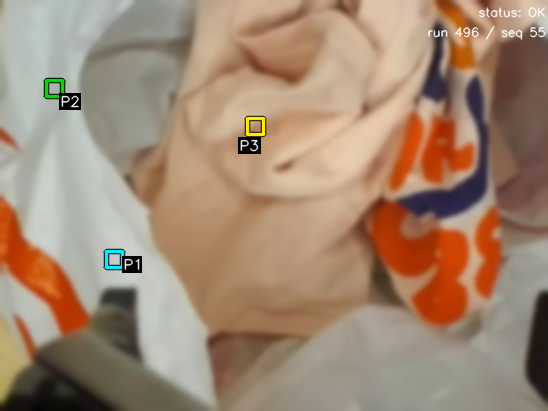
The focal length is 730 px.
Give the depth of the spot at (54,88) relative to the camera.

About 29.7 cm from the camera.

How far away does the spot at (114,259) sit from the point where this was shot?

29.6 cm, roughly.

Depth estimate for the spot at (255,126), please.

Around 33.0 cm.

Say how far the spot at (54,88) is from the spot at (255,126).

Roughly 9.0 cm.

